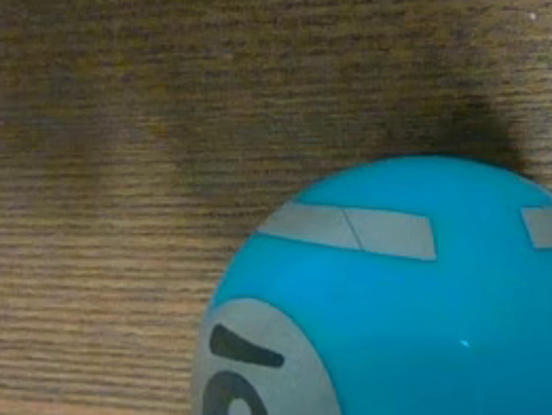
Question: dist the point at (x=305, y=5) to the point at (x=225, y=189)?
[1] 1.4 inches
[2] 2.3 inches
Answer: [1] 1.4 inches

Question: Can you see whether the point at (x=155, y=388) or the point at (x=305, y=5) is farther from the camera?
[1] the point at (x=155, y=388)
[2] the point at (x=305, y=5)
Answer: [1] the point at (x=155, y=388)

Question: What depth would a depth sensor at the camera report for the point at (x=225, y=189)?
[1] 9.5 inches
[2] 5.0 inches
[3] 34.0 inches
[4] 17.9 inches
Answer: [2] 5.0 inches

